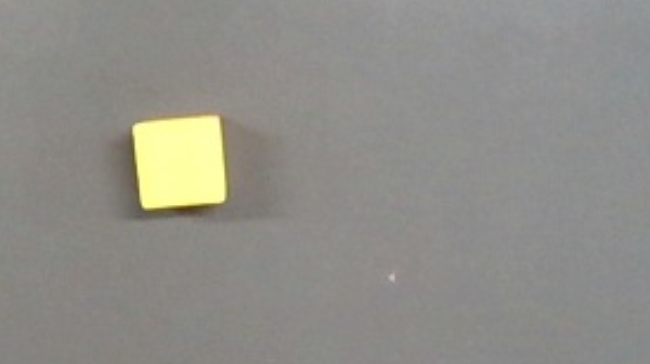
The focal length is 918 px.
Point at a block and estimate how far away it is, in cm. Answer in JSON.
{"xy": [181, 164], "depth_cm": 52.9}
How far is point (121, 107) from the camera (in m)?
0.576
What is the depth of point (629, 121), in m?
0.562
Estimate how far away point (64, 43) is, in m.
0.571
